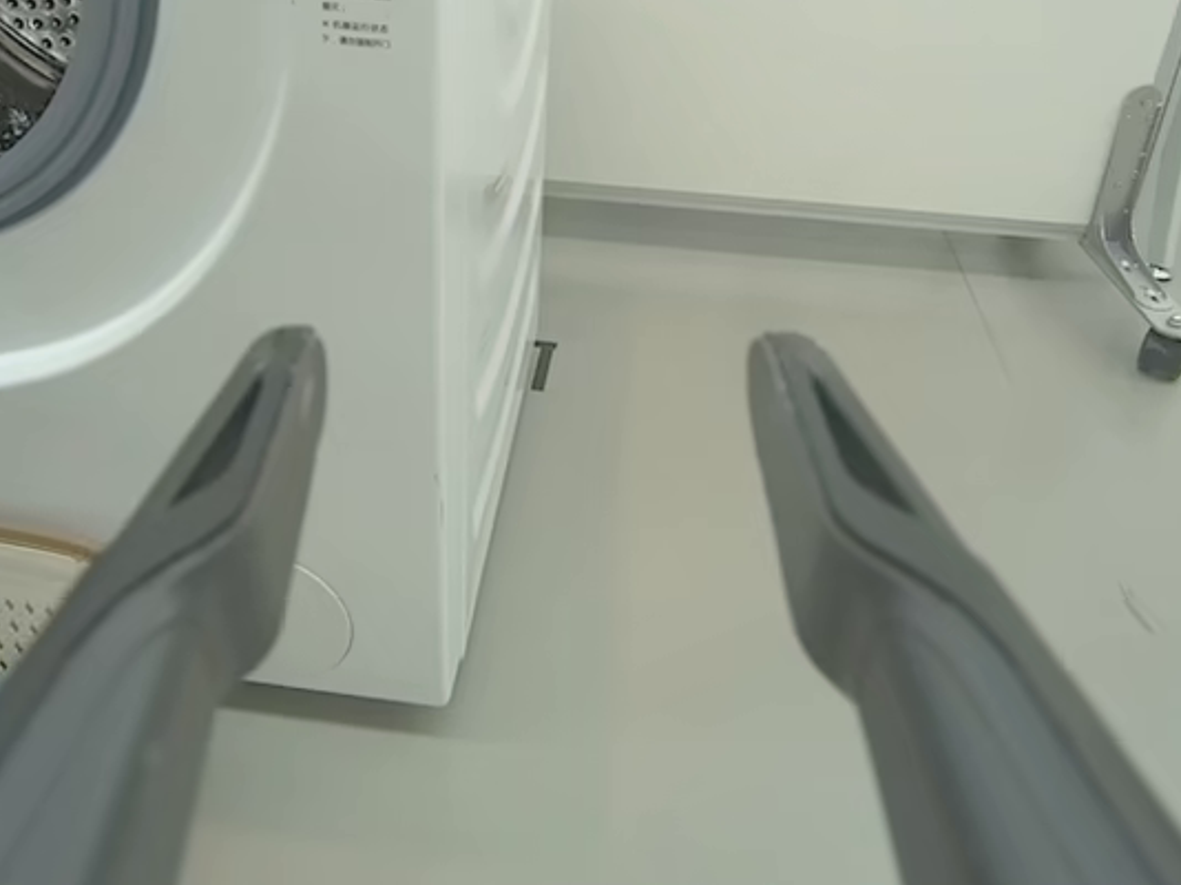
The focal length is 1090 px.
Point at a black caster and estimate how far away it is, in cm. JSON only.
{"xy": [1168, 355], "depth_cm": 97.1}
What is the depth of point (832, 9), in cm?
101.0
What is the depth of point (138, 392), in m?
0.533
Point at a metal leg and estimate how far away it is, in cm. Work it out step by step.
Location: (1140, 127)
Edge pixels: (1118, 125), (1153, 375)
Size in pixels = √((1153 − 1118)² + (375 − 125)²) = 252 px
Real size ≈ 24.6 cm
Distance from the camera = focal length × real size ÷ size in pixels = 1090 × 24.6 ÷ 252 = 106.4 cm
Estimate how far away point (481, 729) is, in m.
0.648
